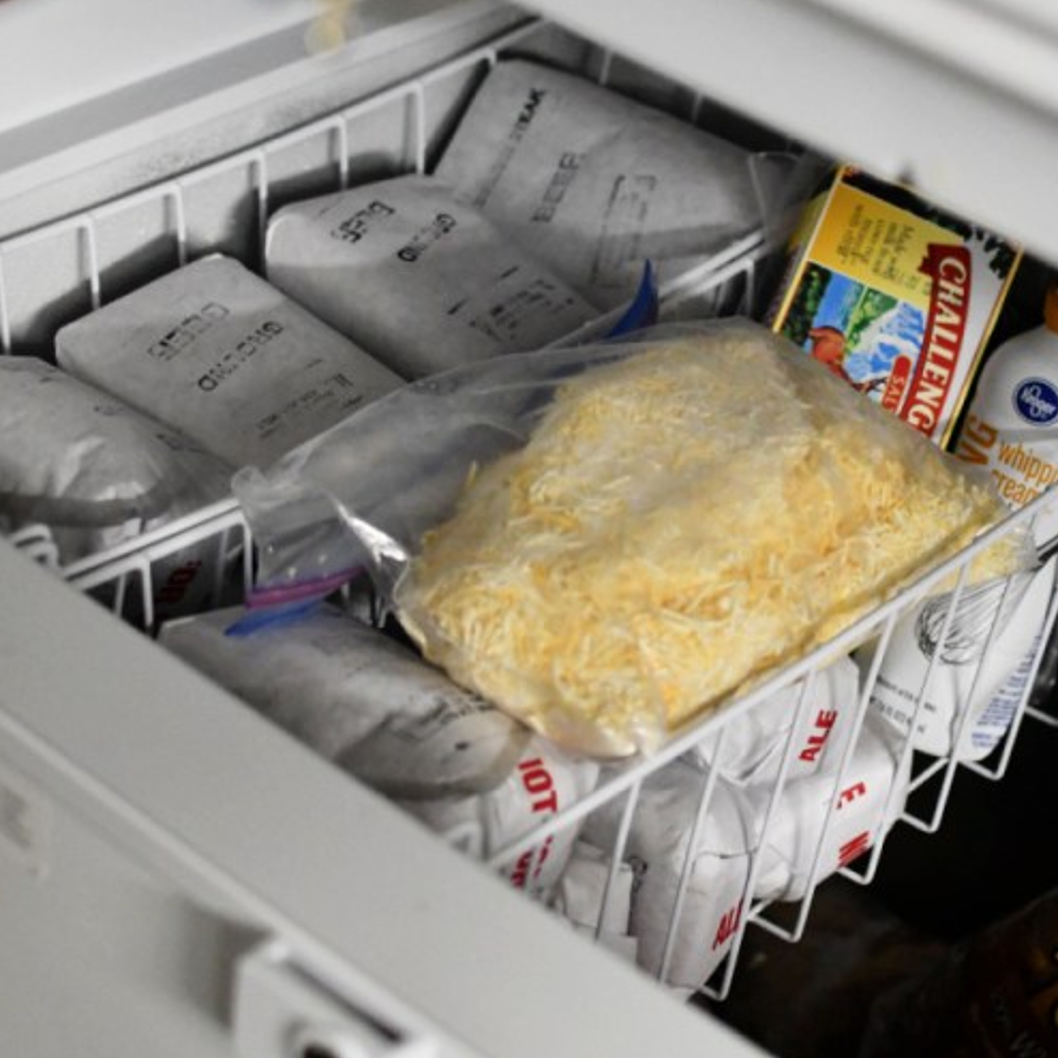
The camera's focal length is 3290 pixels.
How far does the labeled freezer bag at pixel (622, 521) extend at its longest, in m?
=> 0.261 m
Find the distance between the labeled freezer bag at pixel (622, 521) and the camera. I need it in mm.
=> 1131 mm
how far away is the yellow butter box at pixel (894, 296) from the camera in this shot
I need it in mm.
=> 1298 mm
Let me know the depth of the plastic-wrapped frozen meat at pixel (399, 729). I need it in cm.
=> 110.3 cm
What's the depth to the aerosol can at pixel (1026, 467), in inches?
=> 50.7 in
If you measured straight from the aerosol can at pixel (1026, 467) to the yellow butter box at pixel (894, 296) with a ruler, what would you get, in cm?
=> 8.6 cm
